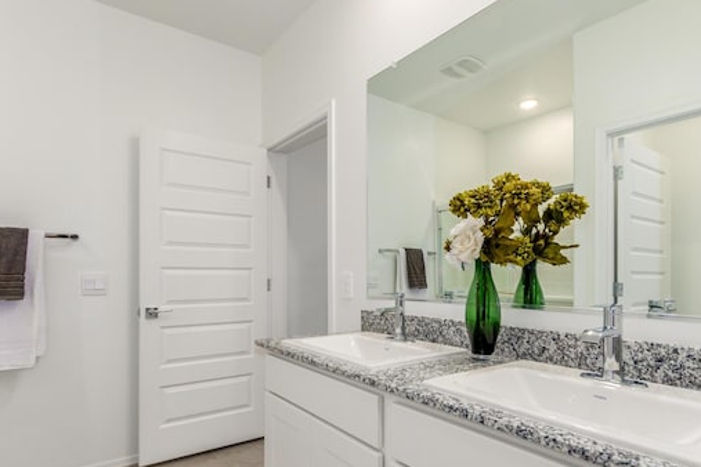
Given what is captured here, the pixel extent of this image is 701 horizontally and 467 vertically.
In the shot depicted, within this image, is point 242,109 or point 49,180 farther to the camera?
point 242,109

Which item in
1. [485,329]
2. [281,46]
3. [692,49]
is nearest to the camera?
[692,49]

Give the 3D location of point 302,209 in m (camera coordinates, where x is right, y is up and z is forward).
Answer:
(-0.38, 0.18, 3.44)

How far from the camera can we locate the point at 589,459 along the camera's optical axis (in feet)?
2.10

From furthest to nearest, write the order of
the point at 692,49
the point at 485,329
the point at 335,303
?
the point at 335,303 → the point at 485,329 → the point at 692,49

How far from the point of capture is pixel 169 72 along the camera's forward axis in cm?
283

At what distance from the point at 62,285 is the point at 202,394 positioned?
1.00 meters

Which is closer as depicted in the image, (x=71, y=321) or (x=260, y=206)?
(x=71, y=321)

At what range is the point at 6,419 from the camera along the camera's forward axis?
2.18m

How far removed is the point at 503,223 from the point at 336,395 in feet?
2.34

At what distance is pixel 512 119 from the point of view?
149 centimetres

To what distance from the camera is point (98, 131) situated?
8.43 feet

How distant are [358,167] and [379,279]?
560 mm

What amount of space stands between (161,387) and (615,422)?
2.36 m

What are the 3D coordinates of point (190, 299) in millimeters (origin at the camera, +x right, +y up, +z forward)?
(-974, -401, 2643)

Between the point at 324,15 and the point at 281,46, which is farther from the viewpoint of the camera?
the point at 281,46

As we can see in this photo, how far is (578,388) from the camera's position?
1.02 metres

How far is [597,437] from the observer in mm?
680

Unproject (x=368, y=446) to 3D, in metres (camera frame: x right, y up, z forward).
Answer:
(0.05, -0.56, 1.13)

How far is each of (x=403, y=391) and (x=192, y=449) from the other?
2111 millimetres

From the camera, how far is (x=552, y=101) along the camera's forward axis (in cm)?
137

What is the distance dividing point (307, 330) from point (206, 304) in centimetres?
102

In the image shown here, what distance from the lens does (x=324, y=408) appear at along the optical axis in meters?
1.31
